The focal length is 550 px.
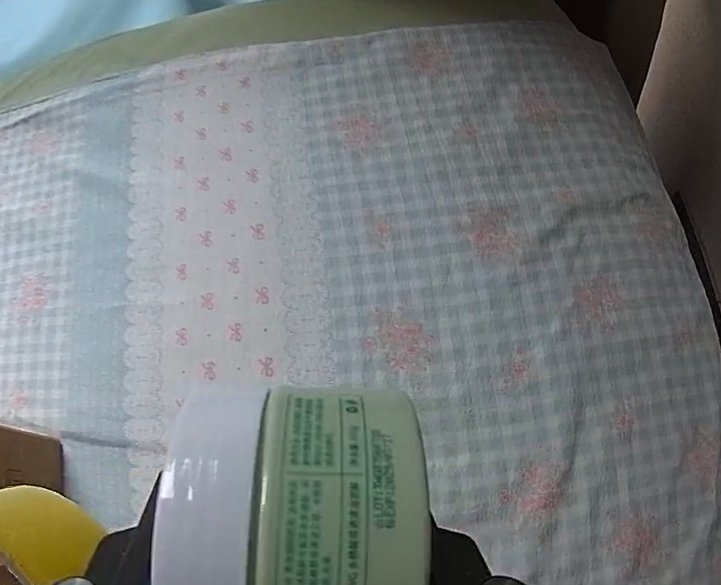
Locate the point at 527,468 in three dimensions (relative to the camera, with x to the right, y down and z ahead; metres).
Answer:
(0.129, 0.128, 0.383)

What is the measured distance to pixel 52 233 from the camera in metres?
0.496

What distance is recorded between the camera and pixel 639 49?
24.52 inches

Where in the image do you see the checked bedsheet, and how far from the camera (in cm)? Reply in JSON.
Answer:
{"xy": [459, 238], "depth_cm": 45.6}

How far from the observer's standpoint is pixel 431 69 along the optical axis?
52.5 centimetres

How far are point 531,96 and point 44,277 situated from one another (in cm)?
52.1

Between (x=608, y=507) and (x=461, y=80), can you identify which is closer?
(x=608, y=507)

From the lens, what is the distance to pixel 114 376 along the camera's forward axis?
1.426ft

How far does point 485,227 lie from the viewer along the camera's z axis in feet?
1.507

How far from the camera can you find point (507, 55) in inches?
20.82

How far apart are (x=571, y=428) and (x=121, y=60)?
62.2 cm

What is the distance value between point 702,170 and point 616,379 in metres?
0.388

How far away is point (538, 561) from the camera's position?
355 mm

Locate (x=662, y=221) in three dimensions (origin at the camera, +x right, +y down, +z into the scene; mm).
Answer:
(295, -75, 471)

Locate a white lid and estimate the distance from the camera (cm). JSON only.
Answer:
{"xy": [210, 549], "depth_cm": 7.2}

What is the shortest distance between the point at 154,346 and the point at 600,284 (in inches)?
15.17

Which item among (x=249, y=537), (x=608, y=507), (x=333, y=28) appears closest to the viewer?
(x=249, y=537)

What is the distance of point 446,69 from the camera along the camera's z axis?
52.4 centimetres

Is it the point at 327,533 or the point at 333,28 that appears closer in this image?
the point at 327,533

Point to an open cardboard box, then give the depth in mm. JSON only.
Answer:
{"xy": [13, 452], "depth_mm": 344}
